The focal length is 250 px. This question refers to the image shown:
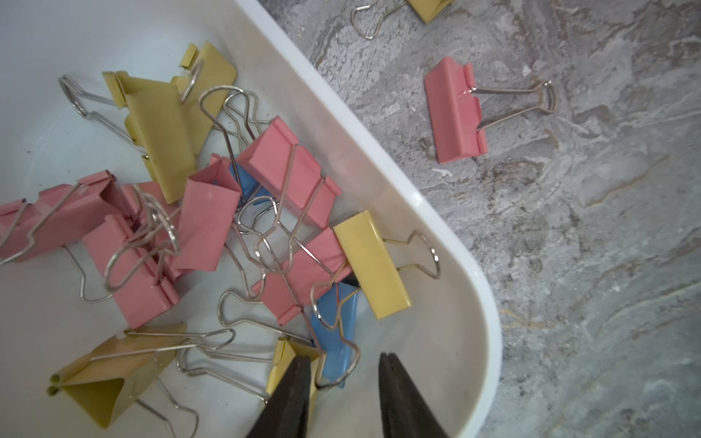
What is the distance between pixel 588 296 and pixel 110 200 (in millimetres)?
279

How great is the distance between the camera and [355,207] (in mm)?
137

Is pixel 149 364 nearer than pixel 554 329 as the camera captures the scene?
Yes

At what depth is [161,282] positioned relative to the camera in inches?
4.68

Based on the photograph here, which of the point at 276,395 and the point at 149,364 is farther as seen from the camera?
the point at 149,364

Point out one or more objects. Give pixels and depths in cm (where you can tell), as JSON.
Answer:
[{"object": "small yellow clip", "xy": [288, 352]}, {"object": "blue clip", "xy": [333, 326], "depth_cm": 13.6}, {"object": "dozen binder clips", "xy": [288, 178], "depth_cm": 11.0}]

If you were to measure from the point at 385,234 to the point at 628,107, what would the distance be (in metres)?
0.177

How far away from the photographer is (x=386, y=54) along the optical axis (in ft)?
0.478

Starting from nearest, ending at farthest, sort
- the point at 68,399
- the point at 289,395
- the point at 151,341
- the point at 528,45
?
the point at 289,395 < the point at 68,399 < the point at 151,341 < the point at 528,45

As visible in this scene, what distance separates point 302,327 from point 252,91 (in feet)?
0.424

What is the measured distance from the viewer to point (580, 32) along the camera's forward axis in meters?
0.153

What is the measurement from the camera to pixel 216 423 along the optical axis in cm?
14.2

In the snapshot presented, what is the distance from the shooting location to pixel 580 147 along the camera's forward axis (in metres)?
0.154

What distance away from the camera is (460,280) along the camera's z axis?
88 mm

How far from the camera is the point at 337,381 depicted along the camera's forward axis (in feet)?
0.449

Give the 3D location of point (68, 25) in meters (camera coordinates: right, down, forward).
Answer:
(-0.127, -0.086, 0.113)

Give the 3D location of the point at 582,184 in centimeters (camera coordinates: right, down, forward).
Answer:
(15.0, -2.4, 15.5)

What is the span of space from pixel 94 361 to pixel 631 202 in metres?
0.304
